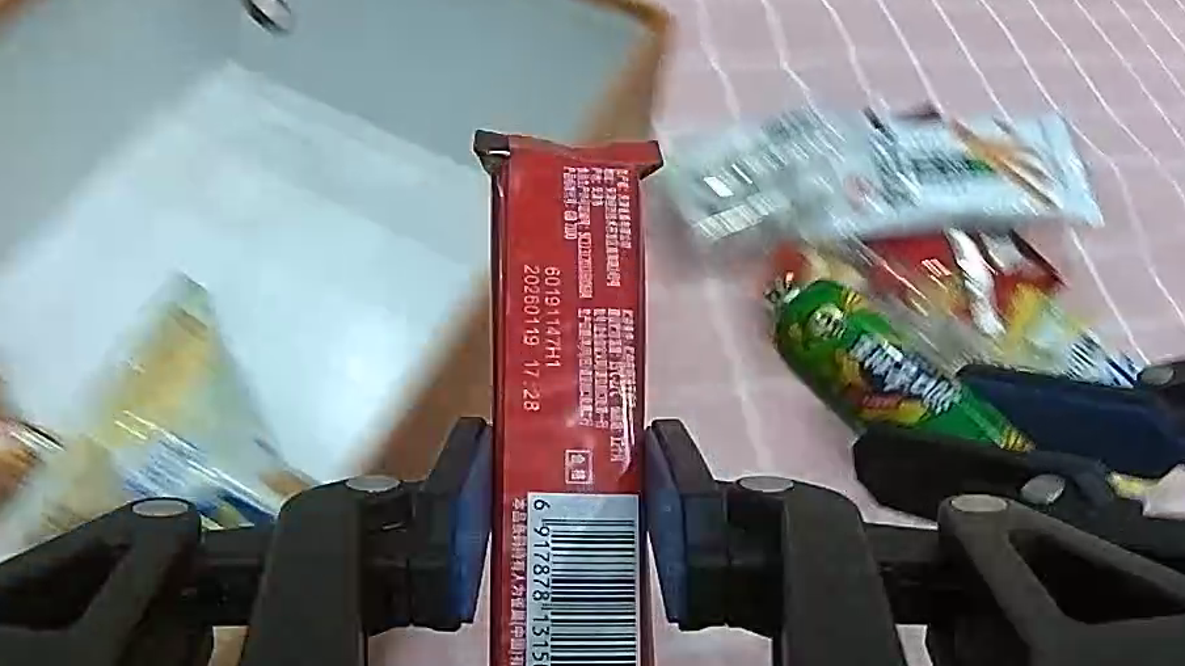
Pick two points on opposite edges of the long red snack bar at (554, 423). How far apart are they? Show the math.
True size ~ 2.3 cm
Edge pixels: (494, 423), (644, 423)
Apparent size = 644 - 494 = 150 px
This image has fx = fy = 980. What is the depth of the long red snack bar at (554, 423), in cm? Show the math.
Distance = focal length * true size / apparent size = 980 * 2.3 / 150 = 15.0 cm
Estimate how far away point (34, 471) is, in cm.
26.4
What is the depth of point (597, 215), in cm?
16.3
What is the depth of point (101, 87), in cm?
35.6
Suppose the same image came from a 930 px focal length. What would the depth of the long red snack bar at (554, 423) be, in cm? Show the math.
Distance = focal length * true size / apparent size = 930 * 2.3 / 150 = 14.3 cm
